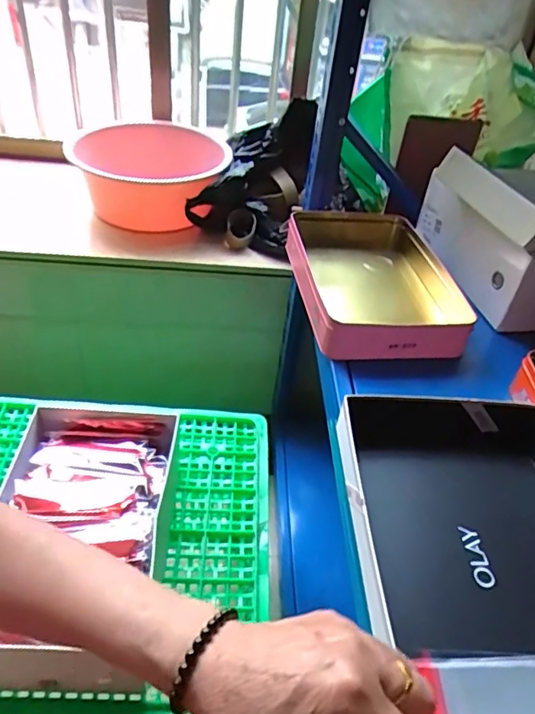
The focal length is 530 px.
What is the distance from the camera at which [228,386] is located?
1470mm

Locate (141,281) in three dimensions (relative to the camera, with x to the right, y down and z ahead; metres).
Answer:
(-0.272, -0.162, 1.140)

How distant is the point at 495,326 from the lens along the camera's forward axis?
74.0 centimetres

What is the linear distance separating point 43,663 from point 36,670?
17 millimetres

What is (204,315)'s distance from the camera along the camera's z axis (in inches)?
49.82

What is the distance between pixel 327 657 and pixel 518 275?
1.974 feet

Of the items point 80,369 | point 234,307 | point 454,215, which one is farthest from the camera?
point 80,369

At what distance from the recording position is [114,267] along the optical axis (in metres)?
1.11

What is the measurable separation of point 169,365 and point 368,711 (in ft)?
4.00

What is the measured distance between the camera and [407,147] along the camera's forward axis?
930 millimetres

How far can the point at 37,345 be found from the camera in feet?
4.18

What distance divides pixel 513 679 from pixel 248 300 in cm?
91.3

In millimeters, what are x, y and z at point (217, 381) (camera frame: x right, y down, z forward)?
(-138, 68, 1460)

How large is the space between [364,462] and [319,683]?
32.5 centimetres

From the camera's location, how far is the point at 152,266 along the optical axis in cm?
111.6

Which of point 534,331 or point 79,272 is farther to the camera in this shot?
point 79,272

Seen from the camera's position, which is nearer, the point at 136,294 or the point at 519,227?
the point at 519,227

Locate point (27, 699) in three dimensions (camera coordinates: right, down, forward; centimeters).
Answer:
(-25.9, 37.0, 57.2)

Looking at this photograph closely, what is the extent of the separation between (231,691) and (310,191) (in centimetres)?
82.6

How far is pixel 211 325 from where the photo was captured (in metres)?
1.29

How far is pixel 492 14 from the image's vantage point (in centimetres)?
74.7

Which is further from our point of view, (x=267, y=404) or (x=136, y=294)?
(x=267, y=404)

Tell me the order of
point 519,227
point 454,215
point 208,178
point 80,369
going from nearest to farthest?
1. point 519,227
2. point 454,215
3. point 208,178
4. point 80,369
